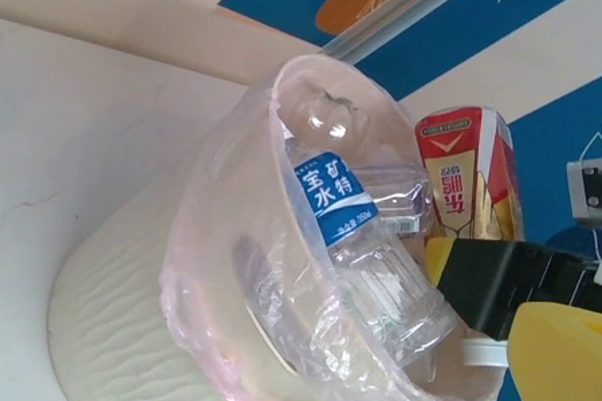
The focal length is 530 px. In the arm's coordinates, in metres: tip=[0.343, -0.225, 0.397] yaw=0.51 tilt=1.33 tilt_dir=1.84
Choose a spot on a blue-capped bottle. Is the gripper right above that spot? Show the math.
Blue-capped bottle: pixel (388, 293)
Going straight down, the gripper lands: below the image
Offset right in the image ≈ 0.184 m
Offset up in the image ≈ 0.104 m
Image right, in the arm's axes = (cos(yaw), sin(yaw)) = (cos(0.51), sin(0.51)) = (0.873, 0.488)
Image up, in the arm's axes = (-sin(yaw), cos(yaw)) = (-0.488, 0.873)
Move = offset right × image right + offset up × image up = 0.184 × (0.873, 0.488) + 0.104 × (-0.488, 0.873) = (0.110, 0.181) m
Goal = tip + move = (0.343, -0.225) + (0.110, 0.181) = (0.453, -0.044) m
Distance to move = √(0.110² + 0.181²) = 0.212 m
Lined up (within 0.02 m)? 0.212 ≥ 0.02, so no
